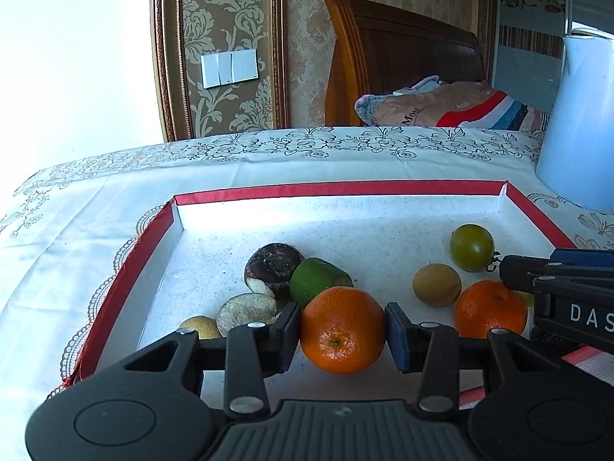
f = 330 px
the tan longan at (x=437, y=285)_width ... 32 millimetres
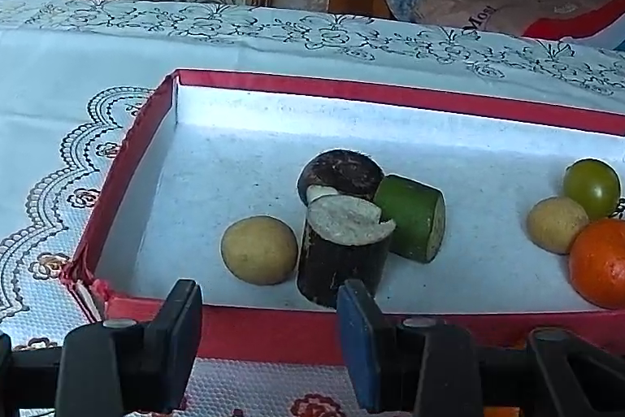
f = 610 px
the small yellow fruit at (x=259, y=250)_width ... 30 millimetres
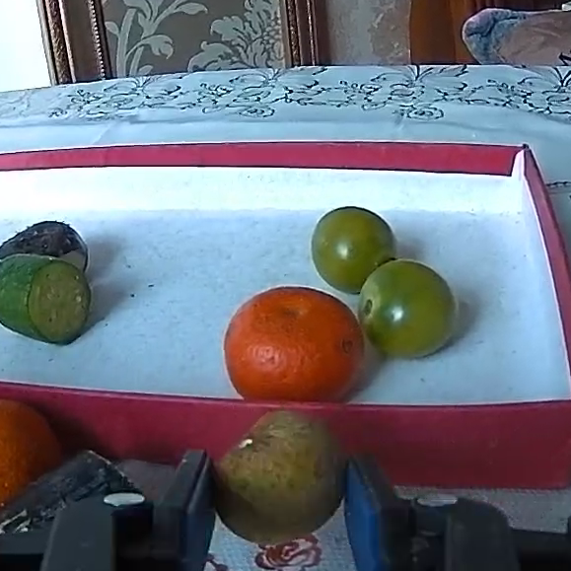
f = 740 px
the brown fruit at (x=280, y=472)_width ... 26 millimetres
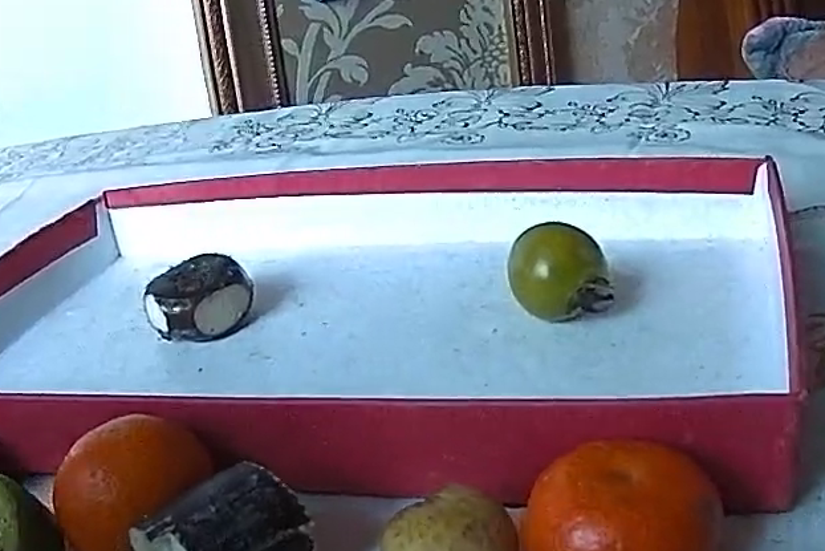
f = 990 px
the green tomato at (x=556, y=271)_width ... 34 millimetres
